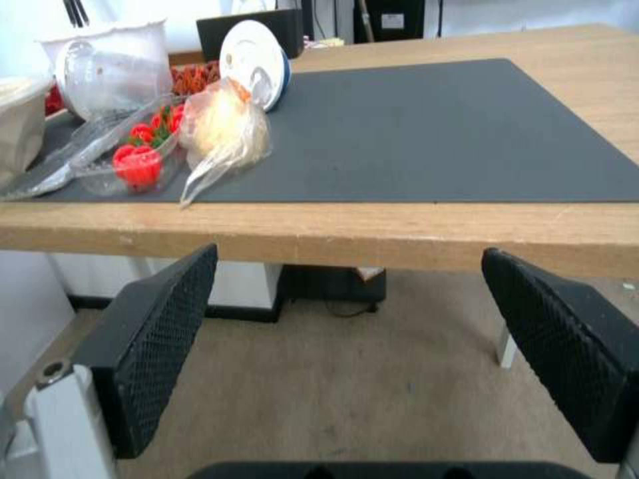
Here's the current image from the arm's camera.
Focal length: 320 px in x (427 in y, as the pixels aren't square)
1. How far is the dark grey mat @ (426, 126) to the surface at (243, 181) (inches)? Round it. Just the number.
7
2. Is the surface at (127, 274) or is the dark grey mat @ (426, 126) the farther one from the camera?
surface at (127, 274)
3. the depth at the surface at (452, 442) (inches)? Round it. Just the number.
33
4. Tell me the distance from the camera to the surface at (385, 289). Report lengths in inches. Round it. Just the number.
45
